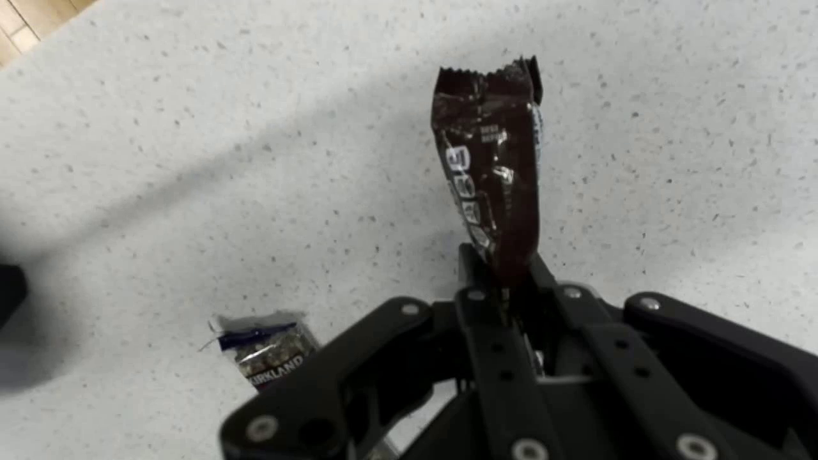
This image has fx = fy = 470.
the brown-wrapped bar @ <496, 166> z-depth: 13 cm
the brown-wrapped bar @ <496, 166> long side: 5 cm
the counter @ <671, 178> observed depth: 19 cm
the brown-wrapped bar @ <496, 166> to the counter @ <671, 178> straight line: 10 cm
